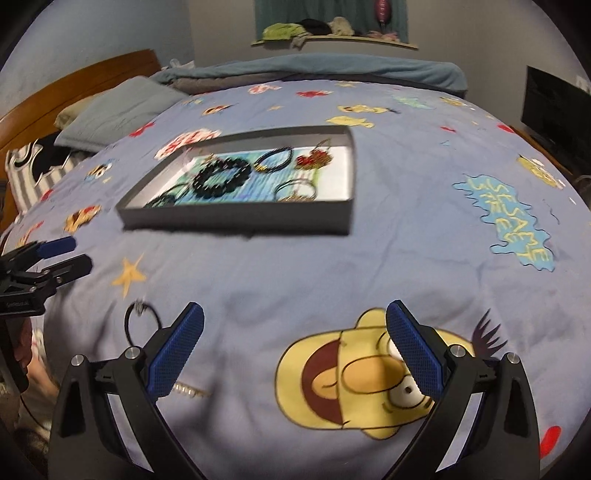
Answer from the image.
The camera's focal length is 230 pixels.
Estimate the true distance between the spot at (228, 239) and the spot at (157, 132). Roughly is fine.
about 638mm

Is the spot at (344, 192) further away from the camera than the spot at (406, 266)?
yes

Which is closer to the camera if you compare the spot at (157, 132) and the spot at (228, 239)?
the spot at (228, 239)

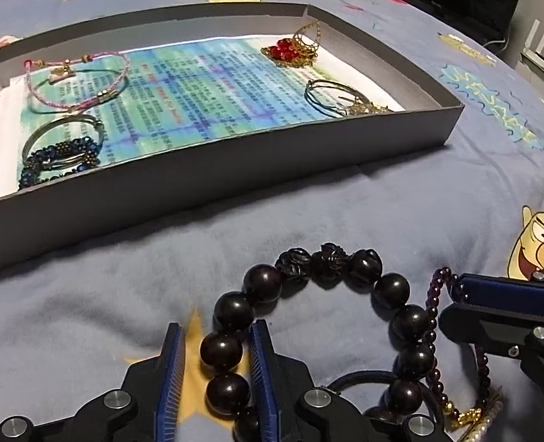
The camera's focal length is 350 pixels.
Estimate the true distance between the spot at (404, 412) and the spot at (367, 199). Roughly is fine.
about 98mm

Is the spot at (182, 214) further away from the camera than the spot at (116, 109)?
no

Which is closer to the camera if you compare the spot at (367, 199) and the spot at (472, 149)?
the spot at (367, 199)

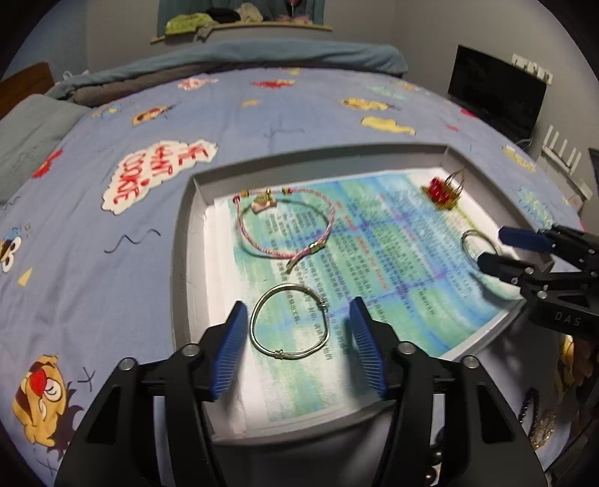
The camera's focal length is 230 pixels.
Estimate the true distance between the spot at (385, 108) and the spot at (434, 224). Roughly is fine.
about 384mm

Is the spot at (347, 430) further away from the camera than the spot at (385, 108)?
no

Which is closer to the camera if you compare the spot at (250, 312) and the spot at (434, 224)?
the spot at (250, 312)

